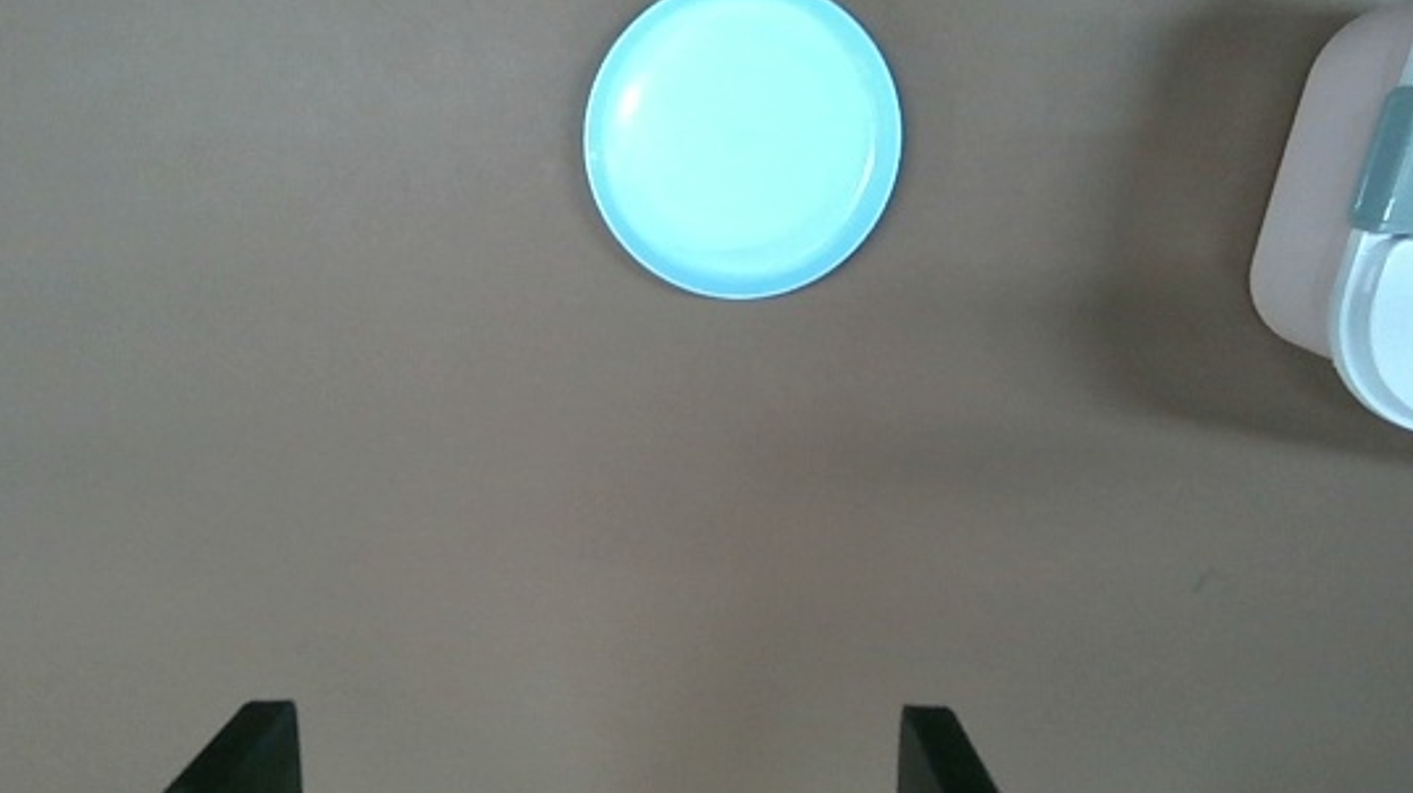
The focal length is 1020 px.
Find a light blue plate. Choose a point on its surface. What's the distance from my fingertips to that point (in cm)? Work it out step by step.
Where the fingertips would meet: pixel (598, 763), depth ≈ 16.4 cm
Light blue plate: pixel (744, 103), depth ≈ 60.1 cm
Forward = object depth − fingertip depth = 60.1 − 16.4 = 43.7 cm
Right of the fingertips ≈ 5.9 cm
Down from the fingertips ≈ -22.5 cm
Total distance = √(forward² + right² + down²) = √(43.7² + 5.9² + (-22.5)²) = 49.5 cm
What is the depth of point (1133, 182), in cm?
60.8
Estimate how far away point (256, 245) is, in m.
0.64
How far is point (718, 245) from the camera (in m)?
0.62
